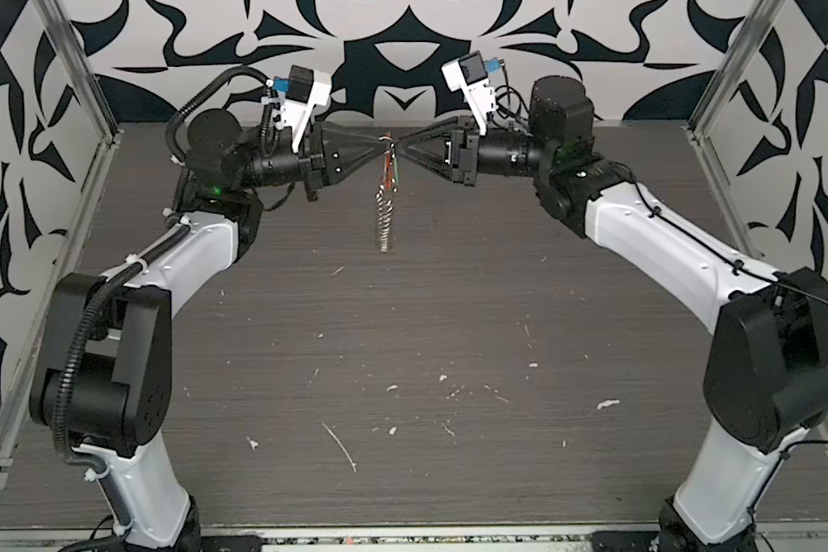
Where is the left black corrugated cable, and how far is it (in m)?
(112, 540), 0.638 m
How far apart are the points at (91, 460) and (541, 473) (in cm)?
57.2
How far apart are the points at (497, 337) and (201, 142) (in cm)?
54.6
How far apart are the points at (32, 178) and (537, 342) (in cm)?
83.8
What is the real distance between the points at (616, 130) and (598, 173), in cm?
65.1
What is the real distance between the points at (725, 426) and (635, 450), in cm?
36.3
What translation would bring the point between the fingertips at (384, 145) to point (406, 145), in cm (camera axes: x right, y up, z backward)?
2.6, 0.0, 0.5
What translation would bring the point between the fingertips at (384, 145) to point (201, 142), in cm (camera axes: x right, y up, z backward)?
-19.6, -0.4, 9.2
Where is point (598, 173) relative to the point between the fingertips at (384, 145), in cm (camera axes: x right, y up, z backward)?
22.9, -3.6, 8.7
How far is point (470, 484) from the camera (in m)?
0.825
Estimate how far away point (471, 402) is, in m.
0.895
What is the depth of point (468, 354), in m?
0.938
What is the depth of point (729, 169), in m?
1.209
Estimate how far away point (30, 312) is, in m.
1.032
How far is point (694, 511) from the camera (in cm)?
64.3
